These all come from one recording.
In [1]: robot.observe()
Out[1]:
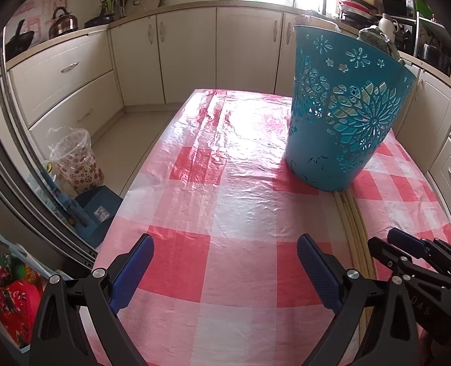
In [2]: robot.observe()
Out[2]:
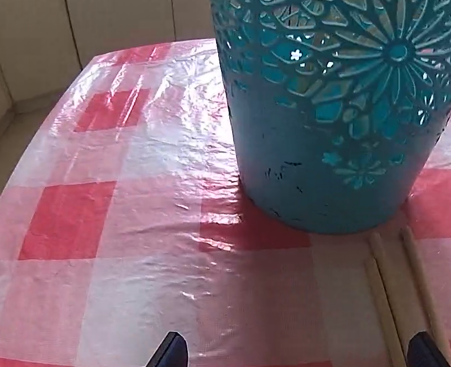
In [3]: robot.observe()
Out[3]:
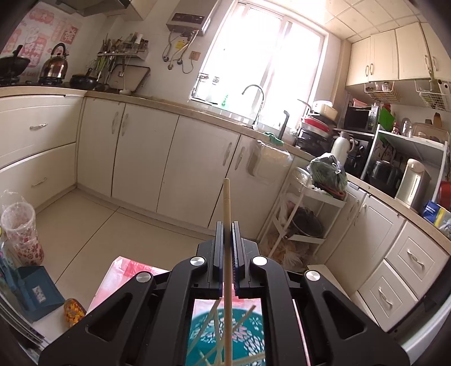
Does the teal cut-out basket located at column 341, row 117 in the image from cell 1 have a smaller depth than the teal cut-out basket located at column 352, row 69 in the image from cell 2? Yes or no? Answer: no
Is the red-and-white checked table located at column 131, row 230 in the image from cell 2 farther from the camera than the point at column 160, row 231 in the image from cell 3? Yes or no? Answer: no
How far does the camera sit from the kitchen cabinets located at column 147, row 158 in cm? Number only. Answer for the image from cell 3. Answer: 98.5
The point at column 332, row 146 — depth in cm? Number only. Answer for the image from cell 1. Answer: 14.0
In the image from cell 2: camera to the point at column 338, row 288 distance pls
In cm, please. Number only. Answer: 13.7
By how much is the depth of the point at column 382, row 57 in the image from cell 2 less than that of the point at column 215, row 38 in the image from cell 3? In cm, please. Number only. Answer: 109.6
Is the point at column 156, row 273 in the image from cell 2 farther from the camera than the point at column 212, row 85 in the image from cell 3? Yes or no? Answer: no
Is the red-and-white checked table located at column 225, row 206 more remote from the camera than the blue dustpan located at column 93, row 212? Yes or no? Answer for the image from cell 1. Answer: no
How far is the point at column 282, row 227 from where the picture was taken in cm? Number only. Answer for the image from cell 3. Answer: 93.5
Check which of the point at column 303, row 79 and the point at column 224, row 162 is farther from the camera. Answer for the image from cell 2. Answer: point at column 224, row 162
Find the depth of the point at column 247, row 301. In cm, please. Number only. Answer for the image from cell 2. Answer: 13.7
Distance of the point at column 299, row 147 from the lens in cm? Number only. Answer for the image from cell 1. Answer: 17.4
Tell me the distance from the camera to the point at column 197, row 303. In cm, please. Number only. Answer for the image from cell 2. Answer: 13.8
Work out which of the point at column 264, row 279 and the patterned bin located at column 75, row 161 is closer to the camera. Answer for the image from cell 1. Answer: point at column 264, row 279
